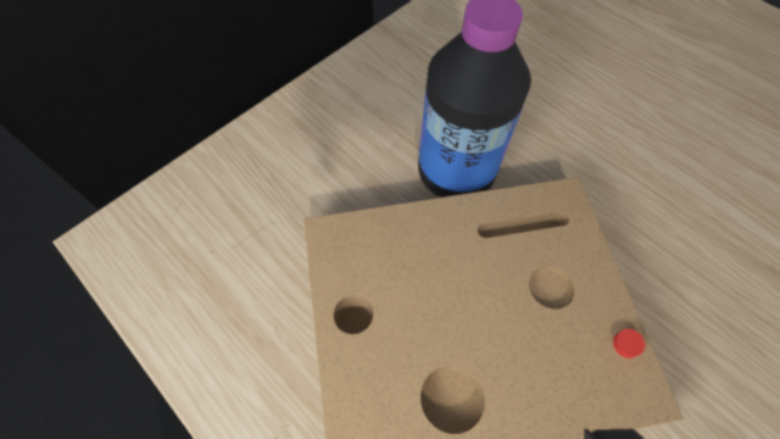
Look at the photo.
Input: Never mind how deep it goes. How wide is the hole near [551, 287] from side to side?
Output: ~2.8 cm
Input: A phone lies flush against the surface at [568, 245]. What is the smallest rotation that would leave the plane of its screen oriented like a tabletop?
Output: ~0 degrees
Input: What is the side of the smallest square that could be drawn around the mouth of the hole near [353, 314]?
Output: ~2.5 cm
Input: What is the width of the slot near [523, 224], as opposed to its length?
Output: ~1.1 cm
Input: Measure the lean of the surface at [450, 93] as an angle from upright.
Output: ~33 degrees
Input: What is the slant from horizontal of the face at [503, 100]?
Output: ~57 degrees
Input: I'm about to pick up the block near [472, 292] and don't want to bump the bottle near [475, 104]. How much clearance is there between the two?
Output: ~1.0 cm
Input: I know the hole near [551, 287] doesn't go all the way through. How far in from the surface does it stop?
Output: ~0.7 cm
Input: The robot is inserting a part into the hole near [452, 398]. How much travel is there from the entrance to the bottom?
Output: ~1.5 cm
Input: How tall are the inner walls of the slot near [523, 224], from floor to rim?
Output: ~1.2 cm
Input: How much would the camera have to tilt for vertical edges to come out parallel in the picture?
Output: ~62 degrees
